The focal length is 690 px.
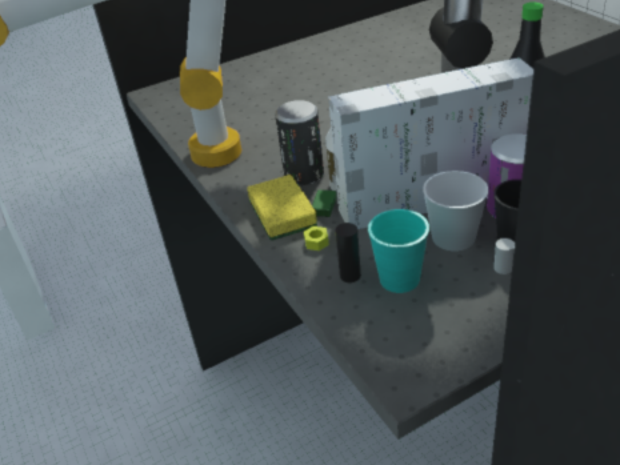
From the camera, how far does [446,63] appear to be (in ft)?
3.873

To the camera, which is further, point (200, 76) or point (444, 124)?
point (200, 76)

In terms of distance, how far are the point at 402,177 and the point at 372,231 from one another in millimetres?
131

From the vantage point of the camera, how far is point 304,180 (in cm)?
110.3

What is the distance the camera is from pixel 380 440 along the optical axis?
5.690ft

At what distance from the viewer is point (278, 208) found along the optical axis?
1025 millimetres

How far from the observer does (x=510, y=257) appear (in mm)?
889

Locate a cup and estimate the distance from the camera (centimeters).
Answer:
[399,259], 85.2 centimeters

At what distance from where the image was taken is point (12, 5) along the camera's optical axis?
3.455ft

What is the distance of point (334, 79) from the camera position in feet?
4.591

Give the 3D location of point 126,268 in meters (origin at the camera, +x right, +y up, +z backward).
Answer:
(-0.619, -0.121, -2.363)

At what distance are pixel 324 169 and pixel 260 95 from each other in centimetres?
31.1

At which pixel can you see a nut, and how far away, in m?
[316,239], 0.977 m

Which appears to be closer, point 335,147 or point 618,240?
point 618,240

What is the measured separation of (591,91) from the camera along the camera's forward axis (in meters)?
0.339

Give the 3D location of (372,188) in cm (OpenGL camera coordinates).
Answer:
(8.9, 6.2, -97.3)

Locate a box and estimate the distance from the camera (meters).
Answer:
(422, 133), 0.939 meters

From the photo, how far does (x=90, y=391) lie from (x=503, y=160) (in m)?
1.456

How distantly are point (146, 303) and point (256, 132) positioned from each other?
112.2 centimetres

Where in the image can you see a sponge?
(282, 207)
